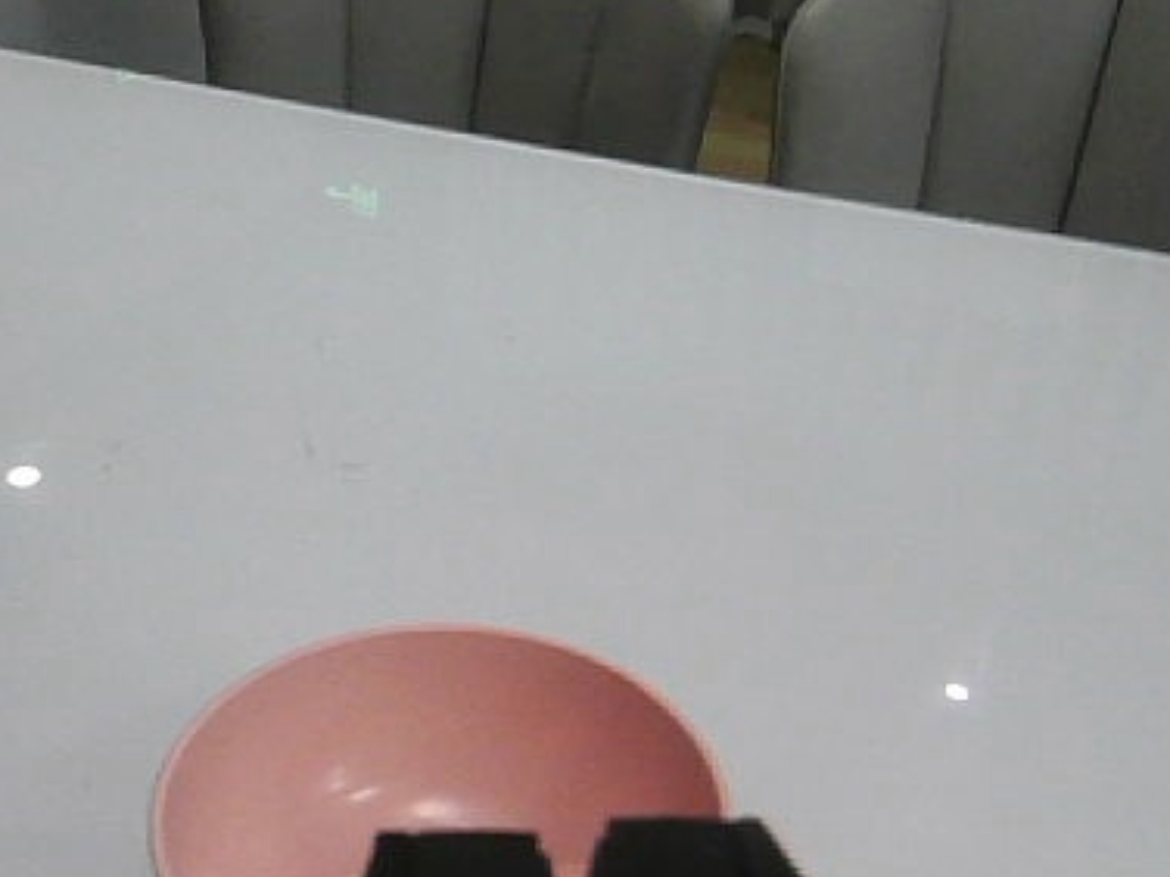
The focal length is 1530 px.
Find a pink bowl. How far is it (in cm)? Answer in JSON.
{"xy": [409, 729], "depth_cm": 41.0}
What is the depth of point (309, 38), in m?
1.37
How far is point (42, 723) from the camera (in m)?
0.46
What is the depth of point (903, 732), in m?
0.48
